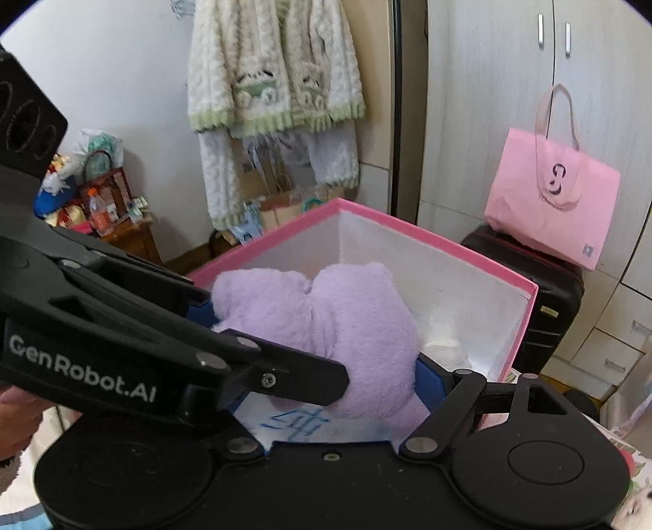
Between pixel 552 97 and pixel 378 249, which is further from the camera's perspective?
pixel 552 97

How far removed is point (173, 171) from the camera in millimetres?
1200

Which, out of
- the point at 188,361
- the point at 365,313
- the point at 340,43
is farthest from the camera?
the point at 340,43

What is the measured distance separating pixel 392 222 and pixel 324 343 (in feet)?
0.587

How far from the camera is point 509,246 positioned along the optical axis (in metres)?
0.651

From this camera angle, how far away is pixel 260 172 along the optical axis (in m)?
1.334

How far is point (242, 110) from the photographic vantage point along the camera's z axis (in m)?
0.709

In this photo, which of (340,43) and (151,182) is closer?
(340,43)

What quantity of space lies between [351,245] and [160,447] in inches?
11.02

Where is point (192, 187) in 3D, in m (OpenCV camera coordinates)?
(-0.670, -0.493, 1.311)

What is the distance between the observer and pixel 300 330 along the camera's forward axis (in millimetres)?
112

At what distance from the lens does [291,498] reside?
43 mm

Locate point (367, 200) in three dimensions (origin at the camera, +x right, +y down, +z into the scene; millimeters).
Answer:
(150, -358, 1190)

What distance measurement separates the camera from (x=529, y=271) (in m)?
0.597

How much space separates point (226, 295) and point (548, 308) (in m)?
0.710

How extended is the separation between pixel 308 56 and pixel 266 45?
16.2 centimetres

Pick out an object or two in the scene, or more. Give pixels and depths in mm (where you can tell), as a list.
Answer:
- fuzzy cardigan (273,77): 682 mm
- dark suitcase (542,294)
- small wooden table (135,241): 897 mm

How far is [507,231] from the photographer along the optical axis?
0.649 meters
